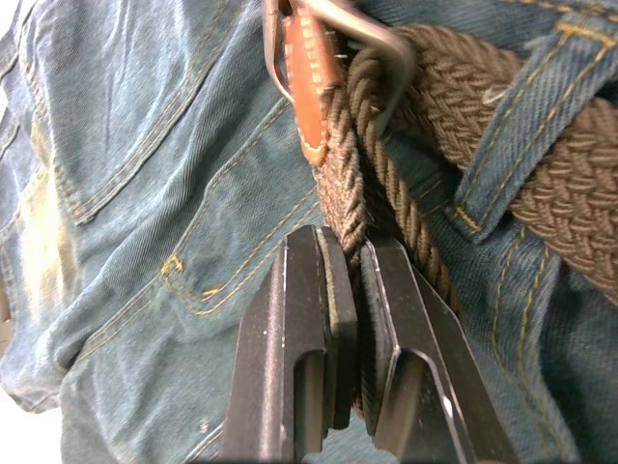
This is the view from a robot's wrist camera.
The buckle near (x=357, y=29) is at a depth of 3.3 inches.
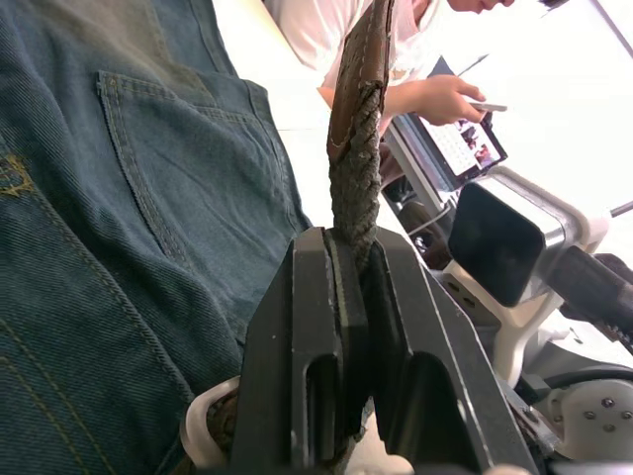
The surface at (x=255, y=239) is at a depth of 11.7 inches.
